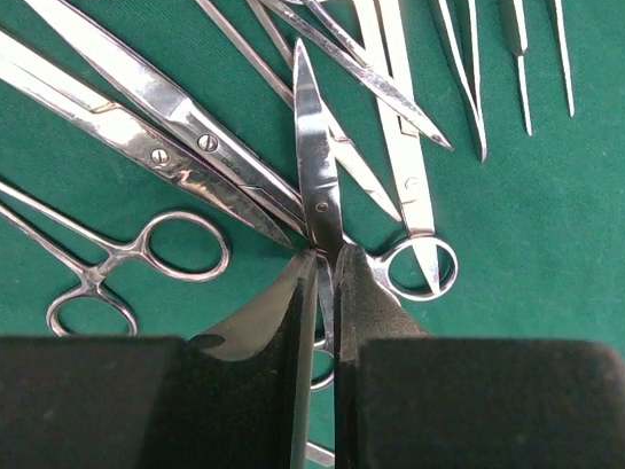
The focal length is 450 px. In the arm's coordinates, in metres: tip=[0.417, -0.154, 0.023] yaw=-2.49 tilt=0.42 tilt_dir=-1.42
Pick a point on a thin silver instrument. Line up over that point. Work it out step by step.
Thin silver instrument: at (6, 59)
Where the gripper would land: (326, 249)
Error right in the picture ≈ -0.075 m
Error up in the picture ≈ 0.067 m
Picture right, in the arm's axes = (cos(yaw), sin(yaw)) = (cos(-2.49), sin(-2.49)) = (-0.795, -0.606)
Picture up, in the arm's axes = (-sin(yaw), cos(yaw)) = (0.606, -0.795)
Move = error right * picture right + error up * picture up = -0.075 * (-0.795, -0.606) + 0.067 * (0.606, -0.795) = (0.100, -0.008) m
Target = tip + move = (0.417, -0.154) + (0.100, -0.008) = (0.517, -0.162) m
Length of the move = sqrt(0.100^2 + (-0.008)^2) = 0.100 m
Already lined up (within 0.02 m)? 0.100 >= 0.02, so no
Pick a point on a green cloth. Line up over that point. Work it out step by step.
Green cloth: at (579, 231)
Where the gripper would land: (326, 249)
Error right in the picture ≈ 0.099 m
Error up in the picture ≈ -0.006 m, after correcting for the viewing angle (in raw pixels, the point is above the landing spot)
Picture right, in the arm's axes = (cos(yaw), sin(yaw)) = (cos(-2.49), sin(-2.49)) = (-0.795, -0.606)
Picture up, in the arm's axes = (-sin(yaw), cos(yaw)) = (0.606, -0.795)
Move = error right * picture right + error up * picture up = 0.099 * (-0.795, -0.606) + (-0.006) * (0.606, -0.795) = (-0.082, -0.055) m
Target = tip + move = (0.417, -0.154) + (-0.082, -0.055) = (0.335, -0.209) m
Length of the move = sqrt((-0.082)^2 + (-0.055)^2) = 0.099 m
Already lined up (within 0.02 m)? 0.099 >= 0.02, so no
